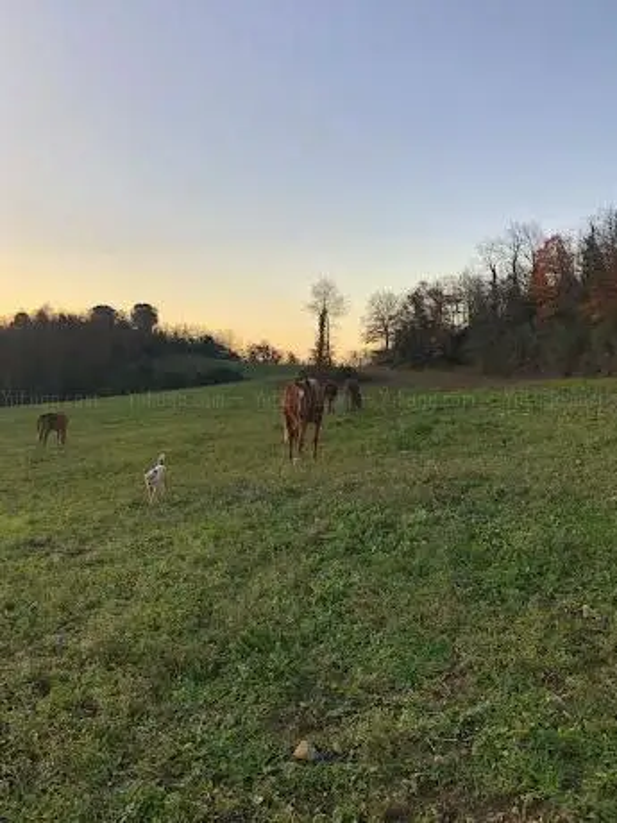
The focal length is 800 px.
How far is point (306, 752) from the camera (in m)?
5.252
